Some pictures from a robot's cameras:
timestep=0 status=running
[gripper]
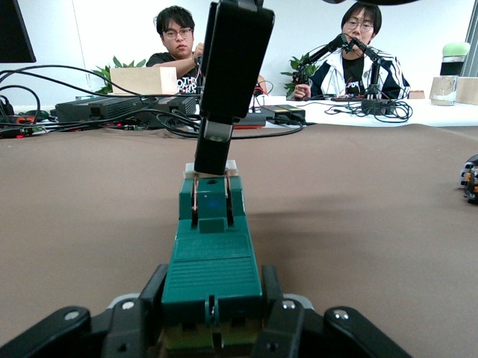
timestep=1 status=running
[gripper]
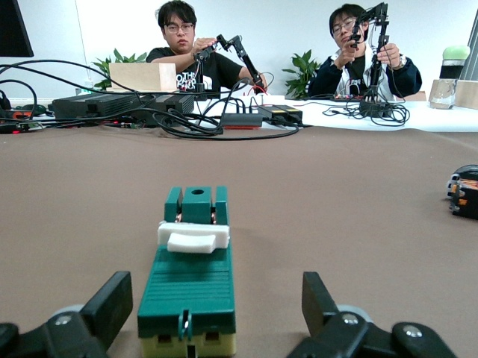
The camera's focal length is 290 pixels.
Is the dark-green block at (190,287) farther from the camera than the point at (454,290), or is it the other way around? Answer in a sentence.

The point at (454,290), it's more distant.

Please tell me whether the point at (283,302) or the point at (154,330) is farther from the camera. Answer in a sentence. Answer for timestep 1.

It's the point at (283,302).

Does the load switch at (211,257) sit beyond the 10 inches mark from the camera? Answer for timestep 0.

No

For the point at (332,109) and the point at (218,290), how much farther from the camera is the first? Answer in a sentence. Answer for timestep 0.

The point at (332,109) is farther by 32.6 inches.

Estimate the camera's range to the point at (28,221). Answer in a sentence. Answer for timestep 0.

That's 9.8 inches.

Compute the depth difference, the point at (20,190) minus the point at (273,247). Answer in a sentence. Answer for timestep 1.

The gap is 3.8 inches.

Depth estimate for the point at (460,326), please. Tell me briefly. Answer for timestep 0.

5.6 inches, roughly.

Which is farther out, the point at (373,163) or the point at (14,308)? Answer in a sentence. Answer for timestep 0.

The point at (373,163) is more distant.

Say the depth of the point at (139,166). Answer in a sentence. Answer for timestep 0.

I'd estimate 15.4 inches.

